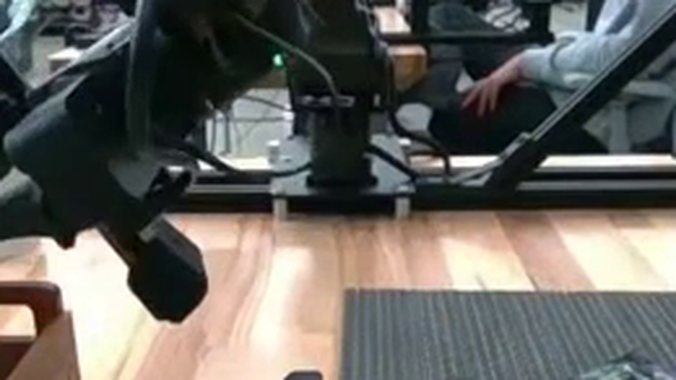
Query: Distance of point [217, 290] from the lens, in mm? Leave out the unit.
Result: 600
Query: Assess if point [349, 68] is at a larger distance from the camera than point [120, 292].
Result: yes
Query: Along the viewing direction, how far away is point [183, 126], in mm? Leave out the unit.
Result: 381
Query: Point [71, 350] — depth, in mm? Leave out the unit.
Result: 458
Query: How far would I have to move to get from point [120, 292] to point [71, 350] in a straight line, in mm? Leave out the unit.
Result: 141
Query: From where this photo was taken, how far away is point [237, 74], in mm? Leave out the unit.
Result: 389
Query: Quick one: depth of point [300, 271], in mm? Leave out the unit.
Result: 629
